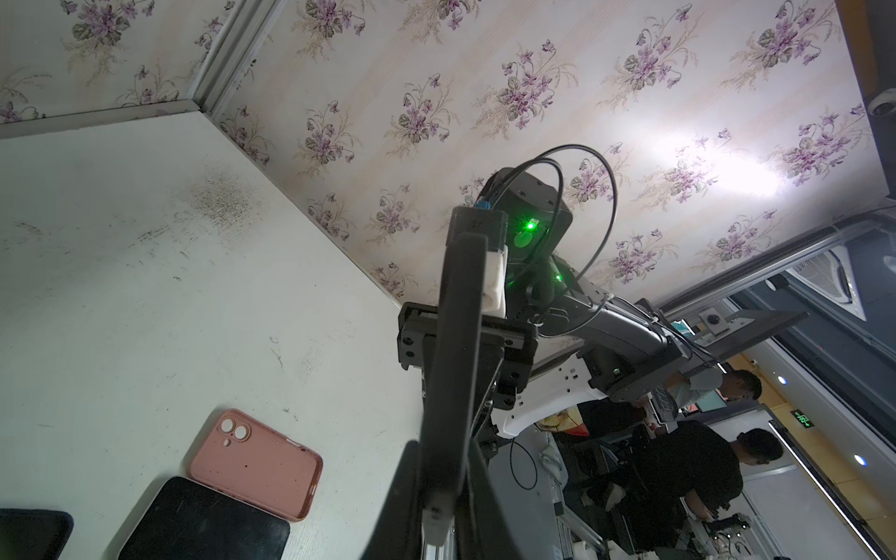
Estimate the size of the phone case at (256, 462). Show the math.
True size ~ 14.8 cm
Edge pixels: (205, 440), (315, 488)
Size in the image = sqrt((315 - 205)**2 + (488 - 440)**2) = 120 px
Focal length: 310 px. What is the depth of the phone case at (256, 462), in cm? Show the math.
Distance = focal length * true size / size in the image = 310 * 14.8 / 120 = 38.2 cm
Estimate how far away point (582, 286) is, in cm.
36.9
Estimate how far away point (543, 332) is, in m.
0.342
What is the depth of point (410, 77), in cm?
62.6
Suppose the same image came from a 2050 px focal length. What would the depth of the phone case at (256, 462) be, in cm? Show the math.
Distance = focal length * true size / size in the image = 2050 * 14.8 / 120 = 252.8 cm
